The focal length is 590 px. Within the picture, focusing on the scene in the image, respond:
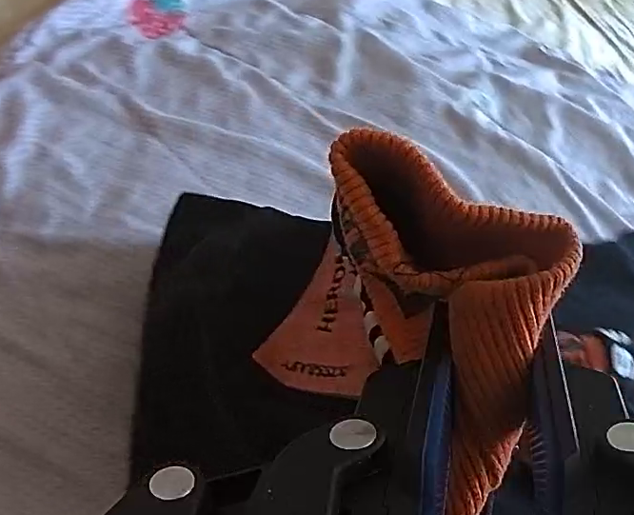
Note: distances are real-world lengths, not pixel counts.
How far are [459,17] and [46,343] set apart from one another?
0.514m

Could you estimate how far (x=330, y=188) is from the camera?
0.348 m

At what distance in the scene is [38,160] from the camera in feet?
0.995

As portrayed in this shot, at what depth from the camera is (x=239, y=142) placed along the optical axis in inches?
13.90

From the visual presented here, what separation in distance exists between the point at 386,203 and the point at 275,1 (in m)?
0.450

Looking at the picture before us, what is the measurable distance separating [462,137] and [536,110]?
0.294 feet

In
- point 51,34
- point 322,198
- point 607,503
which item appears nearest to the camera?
point 607,503

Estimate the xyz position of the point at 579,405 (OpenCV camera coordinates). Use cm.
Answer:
(3.8, 2.3, 8.1)

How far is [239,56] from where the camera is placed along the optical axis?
1.396ft

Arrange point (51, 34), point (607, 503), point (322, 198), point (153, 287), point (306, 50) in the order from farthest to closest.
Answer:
1. point (306, 50)
2. point (51, 34)
3. point (322, 198)
4. point (153, 287)
5. point (607, 503)

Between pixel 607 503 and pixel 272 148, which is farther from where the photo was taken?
pixel 272 148

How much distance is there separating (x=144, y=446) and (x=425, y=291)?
0.157 m

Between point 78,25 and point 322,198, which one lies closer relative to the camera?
point 322,198

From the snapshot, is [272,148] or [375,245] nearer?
[375,245]

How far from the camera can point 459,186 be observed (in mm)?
373

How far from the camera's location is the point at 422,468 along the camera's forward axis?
0.247 feet

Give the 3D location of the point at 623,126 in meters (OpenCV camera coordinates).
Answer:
(0.277, -0.119, 0.475)

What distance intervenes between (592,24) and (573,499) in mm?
894

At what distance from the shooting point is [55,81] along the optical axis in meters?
0.349

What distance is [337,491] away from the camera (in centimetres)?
7.2

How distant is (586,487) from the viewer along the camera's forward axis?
67 mm

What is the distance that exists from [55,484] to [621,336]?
29.2cm

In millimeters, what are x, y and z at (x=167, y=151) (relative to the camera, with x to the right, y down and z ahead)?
(-90, -58, 335)
